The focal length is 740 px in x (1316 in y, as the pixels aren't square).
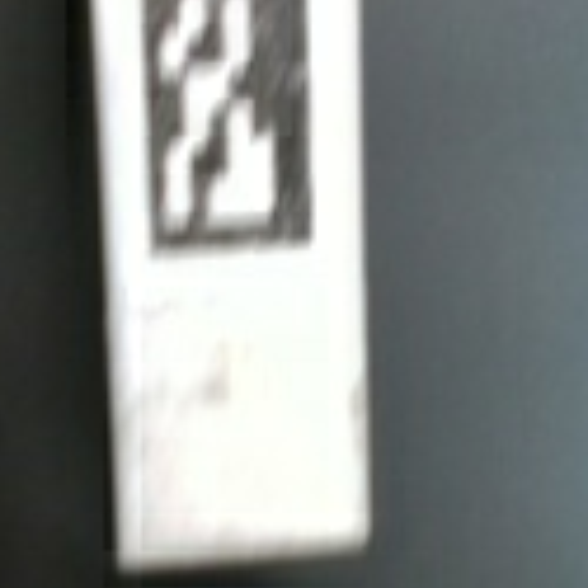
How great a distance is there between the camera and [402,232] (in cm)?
12.0

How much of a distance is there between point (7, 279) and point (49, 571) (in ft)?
0.09

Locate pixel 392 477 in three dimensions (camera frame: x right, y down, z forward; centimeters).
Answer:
(1.6, 1.7, 12.1)

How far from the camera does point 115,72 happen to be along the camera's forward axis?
0.09m

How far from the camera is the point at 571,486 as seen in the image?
12.6 centimetres

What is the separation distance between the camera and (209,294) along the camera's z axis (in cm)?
8.8

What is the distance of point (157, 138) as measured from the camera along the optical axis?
8.6 centimetres

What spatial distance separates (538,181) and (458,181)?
0.042ft

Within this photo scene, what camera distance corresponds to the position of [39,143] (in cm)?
11.0

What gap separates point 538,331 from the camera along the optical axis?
0.12 m

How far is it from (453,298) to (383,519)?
0.02m

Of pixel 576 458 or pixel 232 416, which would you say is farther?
pixel 576 458

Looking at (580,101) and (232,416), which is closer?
(232,416)

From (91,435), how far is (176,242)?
0.04 meters

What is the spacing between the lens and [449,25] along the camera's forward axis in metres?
0.12

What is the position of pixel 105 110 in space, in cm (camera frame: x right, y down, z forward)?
(-2.2, -1.2, 8.6)

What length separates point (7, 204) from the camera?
0.361 ft

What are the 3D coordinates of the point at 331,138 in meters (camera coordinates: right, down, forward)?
(0.004, -0.010, 0.088)

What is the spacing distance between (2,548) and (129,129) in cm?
5.0

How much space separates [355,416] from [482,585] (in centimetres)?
4.5

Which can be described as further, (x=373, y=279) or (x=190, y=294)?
(x=373, y=279)
